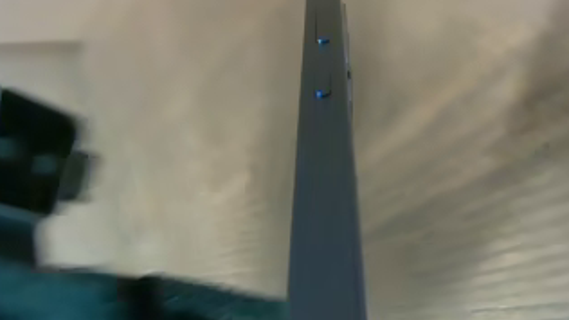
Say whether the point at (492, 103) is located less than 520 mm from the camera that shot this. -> Yes.
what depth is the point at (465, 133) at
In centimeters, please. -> 26.6 cm.
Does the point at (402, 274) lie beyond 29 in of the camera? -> No.
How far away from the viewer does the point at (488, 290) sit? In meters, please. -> 0.265 m.
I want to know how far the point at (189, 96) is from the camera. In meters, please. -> 0.547 m.
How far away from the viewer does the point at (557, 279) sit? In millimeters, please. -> 231 mm.
